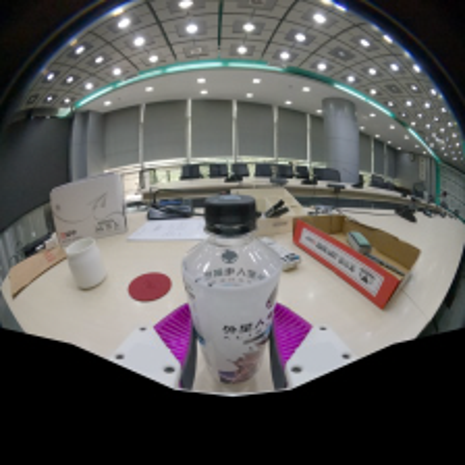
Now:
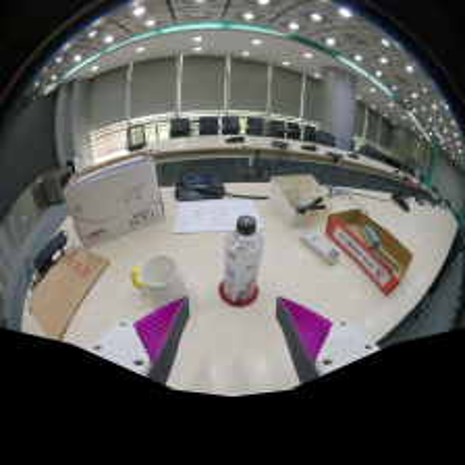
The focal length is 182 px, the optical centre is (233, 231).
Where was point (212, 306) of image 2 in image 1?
[117, 294]
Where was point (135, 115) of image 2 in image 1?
[148, 158]
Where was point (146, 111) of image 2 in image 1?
[158, 155]
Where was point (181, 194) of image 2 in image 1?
[152, 214]
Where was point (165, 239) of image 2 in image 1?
[117, 244]
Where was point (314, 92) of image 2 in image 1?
[318, 130]
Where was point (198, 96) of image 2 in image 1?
[207, 142]
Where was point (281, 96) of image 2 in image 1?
[287, 139]
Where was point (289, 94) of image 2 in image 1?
[295, 136]
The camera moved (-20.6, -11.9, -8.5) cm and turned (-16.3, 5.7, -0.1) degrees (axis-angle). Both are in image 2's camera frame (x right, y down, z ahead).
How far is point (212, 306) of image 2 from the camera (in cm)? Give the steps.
In image 1: (117, 294)
Lens distortion: too large to triangulate
Depth by eye ≈ 36.3 cm
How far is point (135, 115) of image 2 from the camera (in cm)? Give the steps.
In image 1: (148, 158)
Lens distortion: too large to triangulate
Depth by eye ≈ 349.2 cm
